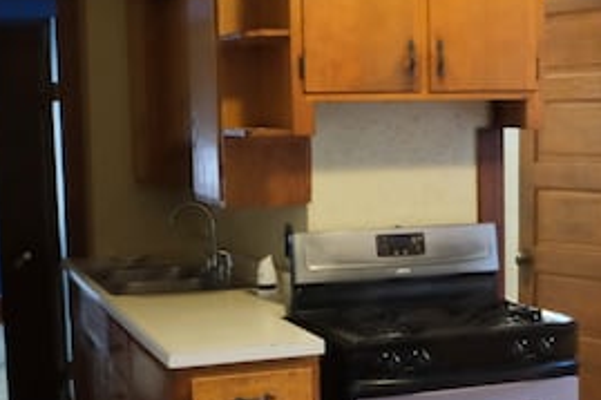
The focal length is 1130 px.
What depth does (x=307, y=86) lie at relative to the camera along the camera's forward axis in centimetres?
318

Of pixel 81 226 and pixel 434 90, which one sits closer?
pixel 434 90

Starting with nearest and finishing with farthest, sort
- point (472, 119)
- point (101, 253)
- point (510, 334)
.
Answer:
point (510, 334) < point (472, 119) < point (101, 253)

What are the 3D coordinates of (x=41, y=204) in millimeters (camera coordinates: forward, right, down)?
(5069, -1117, 24)

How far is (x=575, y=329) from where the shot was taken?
3.19 metres

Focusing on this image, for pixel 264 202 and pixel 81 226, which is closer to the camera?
pixel 264 202

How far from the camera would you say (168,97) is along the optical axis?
438cm

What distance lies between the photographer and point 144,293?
150 inches

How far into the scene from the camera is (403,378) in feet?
9.83

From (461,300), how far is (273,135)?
80 cm

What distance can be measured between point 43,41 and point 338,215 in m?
1.94

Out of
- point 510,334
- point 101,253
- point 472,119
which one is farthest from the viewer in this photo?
point 101,253

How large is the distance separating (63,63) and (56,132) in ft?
1.06

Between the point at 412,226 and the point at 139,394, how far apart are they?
979mm

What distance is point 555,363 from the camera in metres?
3.15

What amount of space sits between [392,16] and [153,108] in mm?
1496

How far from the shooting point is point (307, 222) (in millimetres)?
3523

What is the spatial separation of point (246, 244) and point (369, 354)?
1.14 meters

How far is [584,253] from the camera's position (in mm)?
4318

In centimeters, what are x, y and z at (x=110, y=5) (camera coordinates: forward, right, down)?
(469, -75, -77)

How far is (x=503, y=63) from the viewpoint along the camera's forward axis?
3334mm

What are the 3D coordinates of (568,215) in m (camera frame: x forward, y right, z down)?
(4.38, 1.05, 0.06)
